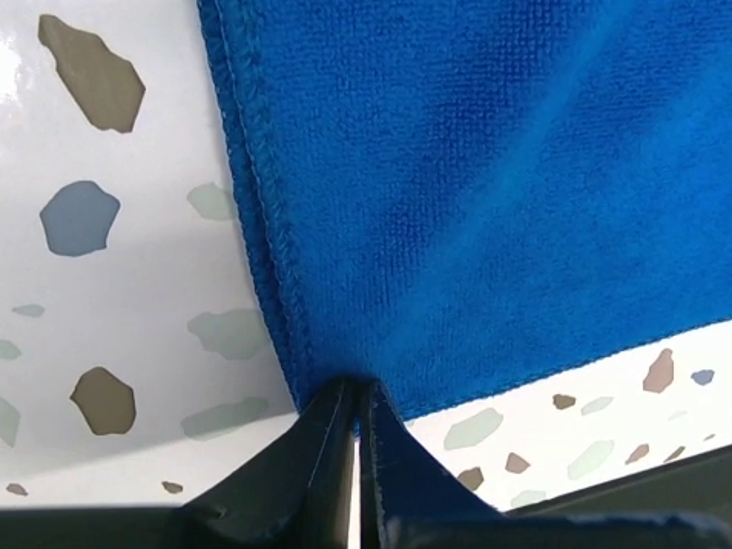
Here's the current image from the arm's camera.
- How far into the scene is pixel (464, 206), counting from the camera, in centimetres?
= 12.5
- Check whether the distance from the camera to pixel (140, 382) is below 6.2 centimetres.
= No.
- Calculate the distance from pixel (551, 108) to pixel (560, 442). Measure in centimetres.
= 12.1
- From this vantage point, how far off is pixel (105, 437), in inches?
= 5.5
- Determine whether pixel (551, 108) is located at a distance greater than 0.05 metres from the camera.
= Yes.
